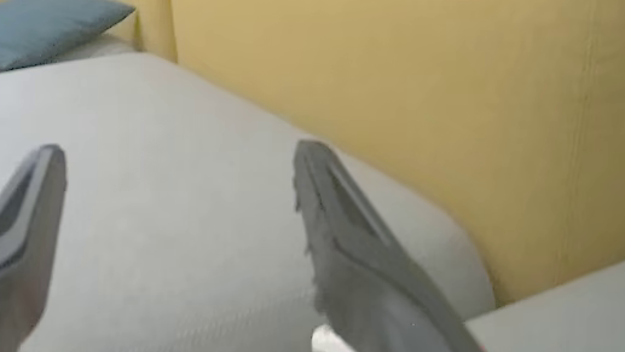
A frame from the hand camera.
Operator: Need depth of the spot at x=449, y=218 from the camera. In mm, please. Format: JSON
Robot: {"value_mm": 717}
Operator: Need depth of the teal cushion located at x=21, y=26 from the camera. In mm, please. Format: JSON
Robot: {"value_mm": 1404}
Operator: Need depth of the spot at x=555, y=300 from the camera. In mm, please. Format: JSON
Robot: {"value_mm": 540}
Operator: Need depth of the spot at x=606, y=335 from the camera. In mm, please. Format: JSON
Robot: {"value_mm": 474}
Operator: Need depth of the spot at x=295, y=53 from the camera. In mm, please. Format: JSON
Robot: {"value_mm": 996}
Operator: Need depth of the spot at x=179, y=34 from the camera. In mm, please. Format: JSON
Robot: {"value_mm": 1464}
